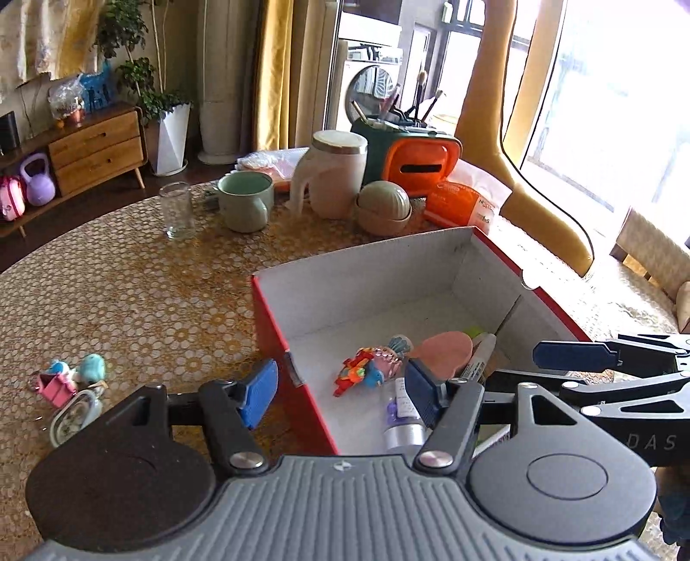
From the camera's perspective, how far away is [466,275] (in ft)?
1.321

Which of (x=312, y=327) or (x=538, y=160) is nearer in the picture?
(x=312, y=327)

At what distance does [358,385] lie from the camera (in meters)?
0.320

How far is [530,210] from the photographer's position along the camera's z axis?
882 millimetres

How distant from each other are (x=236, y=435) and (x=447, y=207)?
53.7 cm

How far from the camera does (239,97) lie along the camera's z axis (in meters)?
1.473

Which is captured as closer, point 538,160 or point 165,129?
point 165,129

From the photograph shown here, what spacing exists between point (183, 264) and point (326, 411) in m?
0.288

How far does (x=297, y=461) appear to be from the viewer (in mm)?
60

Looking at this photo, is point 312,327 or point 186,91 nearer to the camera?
point 312,327

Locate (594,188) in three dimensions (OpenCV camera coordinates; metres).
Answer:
(2.051, -0.797, 1.941)

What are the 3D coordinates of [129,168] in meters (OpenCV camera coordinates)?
(-1.101, -0.612, 1.334)

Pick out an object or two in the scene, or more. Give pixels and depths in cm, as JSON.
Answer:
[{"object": "small bottle", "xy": [403, 414], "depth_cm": 25.8}, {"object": "colourful keychain toy", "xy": [360, 373], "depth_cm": 29.7}, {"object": "tabletop", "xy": [129, 294], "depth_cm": 36.6}, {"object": "lidded jug", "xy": [332, 172], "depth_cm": 47.3}, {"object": "pink scoop", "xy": [446, 347], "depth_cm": 31.4}, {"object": "white marker", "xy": [481, 355], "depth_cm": 29.9}]

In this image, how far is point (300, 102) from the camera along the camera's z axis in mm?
1547

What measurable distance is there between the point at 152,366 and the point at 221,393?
277mm

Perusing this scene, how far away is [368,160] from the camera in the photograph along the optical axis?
0.545 m

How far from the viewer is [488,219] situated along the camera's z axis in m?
0.503

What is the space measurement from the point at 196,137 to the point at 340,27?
108.2cm
